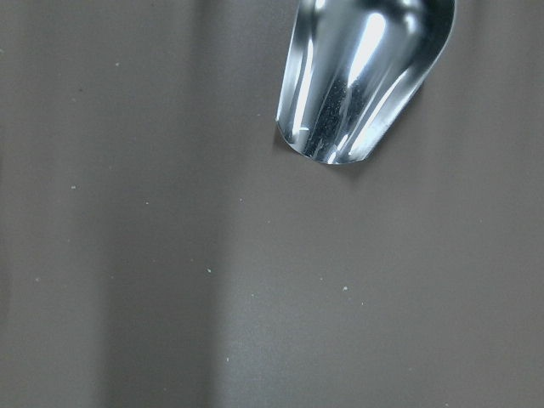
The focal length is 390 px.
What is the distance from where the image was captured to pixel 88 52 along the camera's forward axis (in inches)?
11.10

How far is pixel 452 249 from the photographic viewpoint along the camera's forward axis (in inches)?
11.35

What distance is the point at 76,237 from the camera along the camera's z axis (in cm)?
28.8

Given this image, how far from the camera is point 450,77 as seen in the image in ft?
0.93

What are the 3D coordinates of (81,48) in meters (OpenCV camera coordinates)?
(-0.138, -0.111, 0.282)

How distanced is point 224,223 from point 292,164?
0.217 ft

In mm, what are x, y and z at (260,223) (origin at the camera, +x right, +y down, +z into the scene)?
(-9, 15, 288)

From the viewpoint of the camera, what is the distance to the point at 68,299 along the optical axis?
0.29m

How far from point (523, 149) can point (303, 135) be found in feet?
0.53

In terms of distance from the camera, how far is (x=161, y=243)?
0.947 ft

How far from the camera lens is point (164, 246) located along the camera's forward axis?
0.29m

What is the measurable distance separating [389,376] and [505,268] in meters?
0.12

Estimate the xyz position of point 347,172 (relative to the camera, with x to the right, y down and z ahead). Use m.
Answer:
(0.054, -0.022, 0.285)

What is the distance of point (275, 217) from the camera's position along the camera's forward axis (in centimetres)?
28.7

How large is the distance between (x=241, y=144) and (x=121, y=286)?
13.7cm

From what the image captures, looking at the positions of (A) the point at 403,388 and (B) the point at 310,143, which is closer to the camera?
(B) the point at 310,143

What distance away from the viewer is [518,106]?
283mm

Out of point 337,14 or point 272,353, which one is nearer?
point 337,14

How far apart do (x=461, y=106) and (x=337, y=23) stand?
0.359 ft

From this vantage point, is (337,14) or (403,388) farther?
(403,388)

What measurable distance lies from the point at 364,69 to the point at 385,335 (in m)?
0.19
